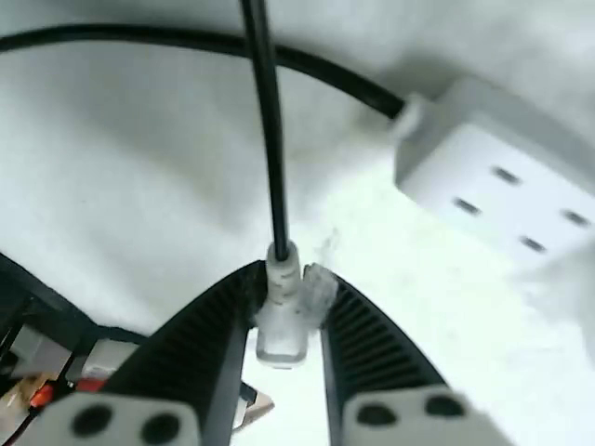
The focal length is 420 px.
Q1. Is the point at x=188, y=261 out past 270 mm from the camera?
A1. No

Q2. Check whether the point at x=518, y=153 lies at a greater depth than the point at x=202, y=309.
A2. No

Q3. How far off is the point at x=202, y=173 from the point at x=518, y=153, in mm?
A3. Roughly 91 mm

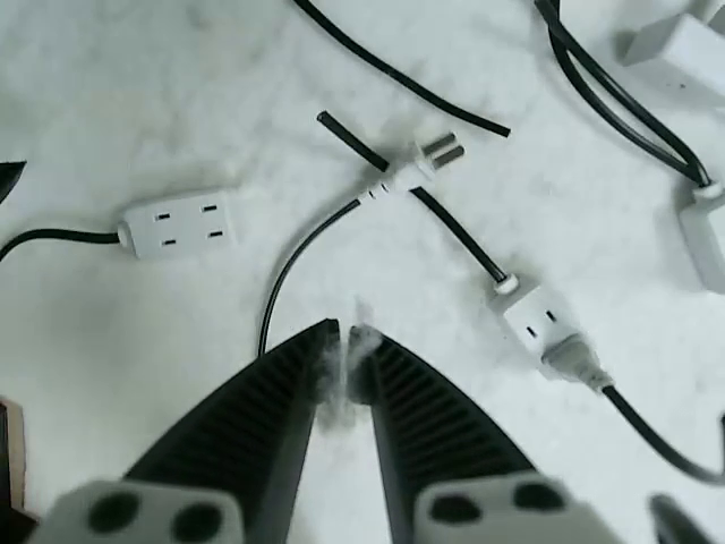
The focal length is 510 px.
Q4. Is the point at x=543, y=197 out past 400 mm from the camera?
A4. No

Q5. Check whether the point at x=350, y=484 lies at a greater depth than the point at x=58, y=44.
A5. Yes

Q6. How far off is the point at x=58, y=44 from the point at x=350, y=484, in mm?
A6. Roughly 258 mm

